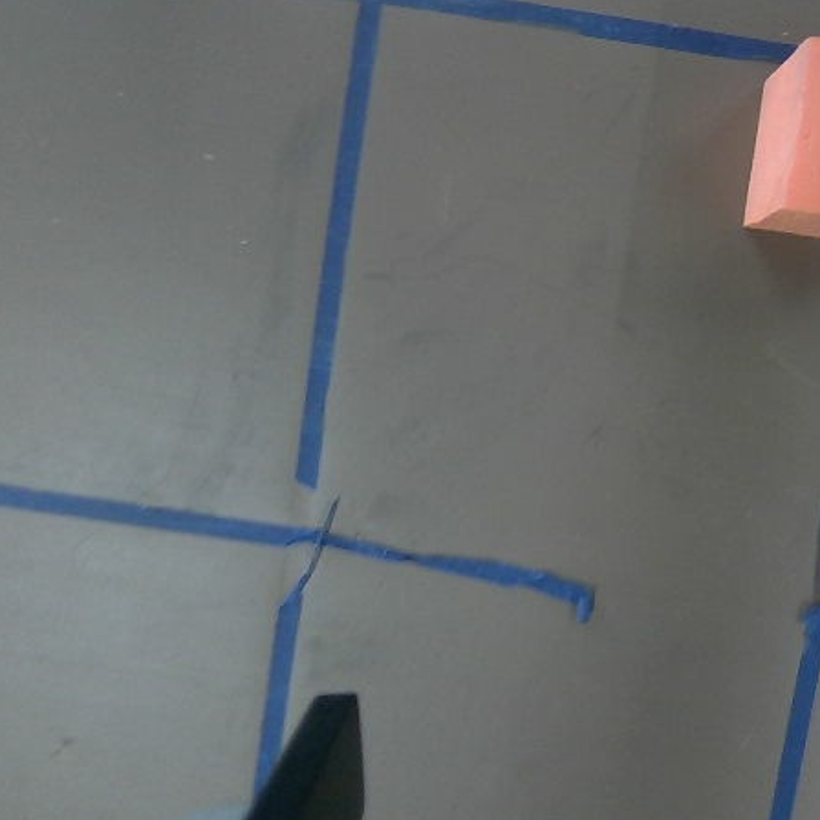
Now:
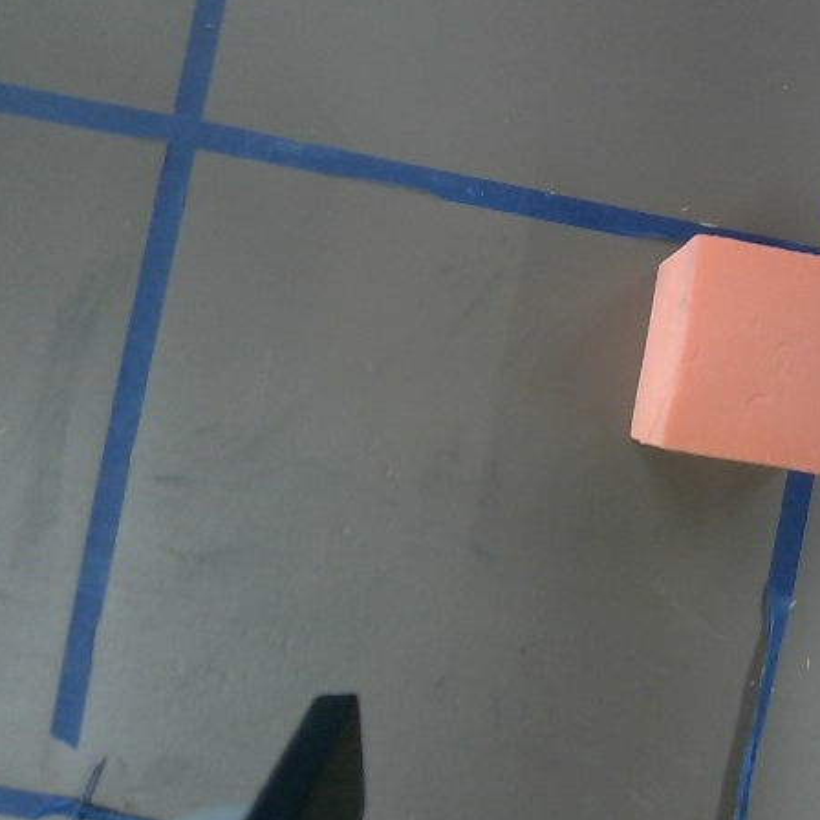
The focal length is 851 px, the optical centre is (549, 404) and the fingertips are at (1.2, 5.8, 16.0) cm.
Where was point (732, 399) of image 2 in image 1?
out of view
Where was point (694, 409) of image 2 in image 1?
[808, 178]
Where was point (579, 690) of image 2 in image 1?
[706, 434]
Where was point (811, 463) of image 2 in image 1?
out of view
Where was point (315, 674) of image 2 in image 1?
[498, 427]
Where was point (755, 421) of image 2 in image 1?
out of view
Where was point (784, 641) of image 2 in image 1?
out of view
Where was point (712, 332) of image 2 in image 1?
out of view
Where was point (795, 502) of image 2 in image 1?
out of view
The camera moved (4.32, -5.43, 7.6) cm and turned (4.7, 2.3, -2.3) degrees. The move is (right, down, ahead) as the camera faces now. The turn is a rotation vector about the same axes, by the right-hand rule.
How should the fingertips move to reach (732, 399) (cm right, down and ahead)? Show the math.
Match in image 1: out of view, so can't triangulate
Estimated depth ≈ 24.3 cm
Right of the camera = (x - centre x) · depth / focal length = (732 - 549) · 24.3 / 851 = 5.2 cm
Down from the camera = (y - centre y) · depth / focal length = (399 - 404) · 24.3 / 851 = -0.1 cm
Offset = (right, down, depth) - fingertips = (5.2, -0.1, 24.3) - (1.2, 5.8, 16.0) = (4.0, -5.9, 8.3) cm
Between the fingers? no
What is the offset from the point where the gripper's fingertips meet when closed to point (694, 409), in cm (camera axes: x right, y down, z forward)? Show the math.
Match in image 1: (808, 178)
Lens distortion: small
Corrected for the turn = (808, 178) rotated by (-4.7, -2.3, 2.3) degrees = (774, 263)
Disparity in y = 263 - 409 = -146 px
Pixels from centre = 263 - 404 = -141 px
Depth = (focal length · move down - pixels from centre · move ahead) / disparity = (851 · (-5.43) - (-141) · 7.6) / (-146) = (-4620.93 - (-1071.6)) / (-146) = -3549.33 / (-146) = 24.3 cm
Right of the camera = (x - centre x) · depth / focal length = (694 - 549) · 24.3 / 851 = 4.1 cm
Down from the camera = (y - centre y) · depth / focal length = (409 - 404) · 24.3 / 851 = 0.1 cm
Offset = (right, down, depth) - fingertips = (4.1, 0.1, 24.3) - (1.2, 5.8, 16.0) = (2.9, -5.7, 8.3) cm
Between the fingers? no
